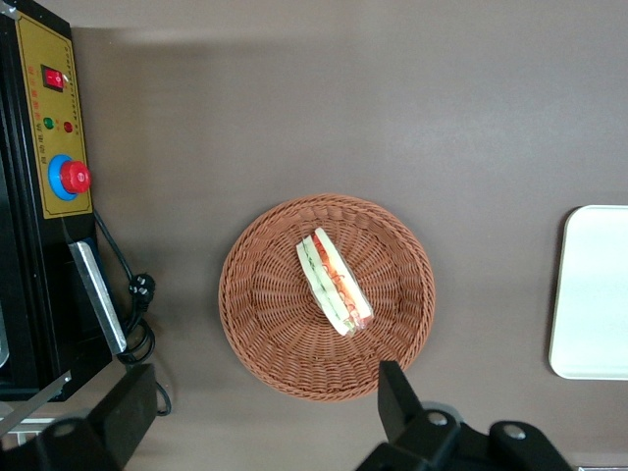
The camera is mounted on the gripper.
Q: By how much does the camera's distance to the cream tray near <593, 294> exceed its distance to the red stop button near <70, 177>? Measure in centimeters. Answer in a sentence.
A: The cream tray near <593, 294> is farther by 8.3 cm.
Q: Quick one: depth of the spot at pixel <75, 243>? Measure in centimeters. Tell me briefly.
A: Roughly 47.8 cm from the viewpoint.
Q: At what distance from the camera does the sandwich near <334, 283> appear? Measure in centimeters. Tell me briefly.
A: 47.0 cm, roughly.
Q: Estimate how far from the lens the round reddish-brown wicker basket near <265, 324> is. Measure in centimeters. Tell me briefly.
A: About 56.7 cm.
